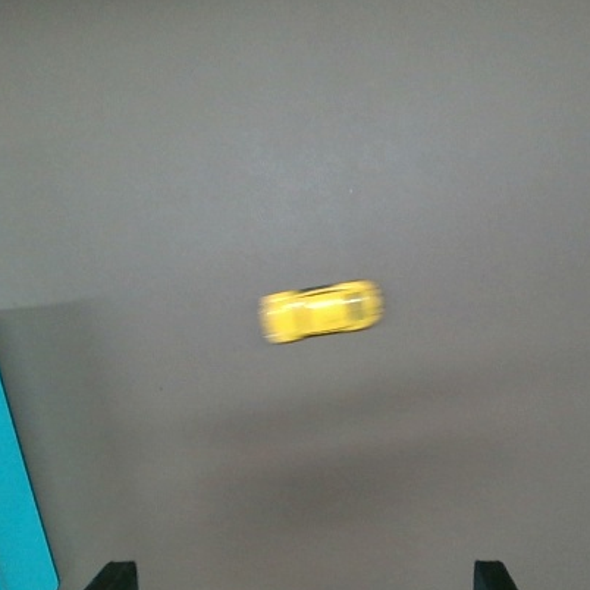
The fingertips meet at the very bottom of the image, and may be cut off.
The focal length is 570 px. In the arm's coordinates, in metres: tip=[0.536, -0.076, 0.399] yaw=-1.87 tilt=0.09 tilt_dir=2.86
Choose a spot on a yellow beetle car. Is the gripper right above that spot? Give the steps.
Yellow beetle car: pixel (347, 306)
Where the gripper would land: (332, 345)
Gap right in the image ≈ 0.015 m
Gap up in the image ≈ 0.038 m
Image right, in the arm's axes = (cos(yaw), sin(yaw)) = (cos(-1.87), sin(-1.87)) = (-0.295, -0.956)
Image up, in the arm's axes = (-sin(yaw), cos(yaw)) = (0.956, -0.295)
Move = gap right · image right + gap up · image up = 0.015 · (-0.295, -0.956) + 0.038 · (0.956, -0.295) = (0.032, -0.026) m
Target = tip + move = (0.536, -0.076) + (0.032, -0.026) = (0.568, -0.102) m
Length of the move = √(0.032² + (-0.026)²) = 0.041 m
Lined up (within 0.02 m)? 0.041 ≥ 0.02, so no
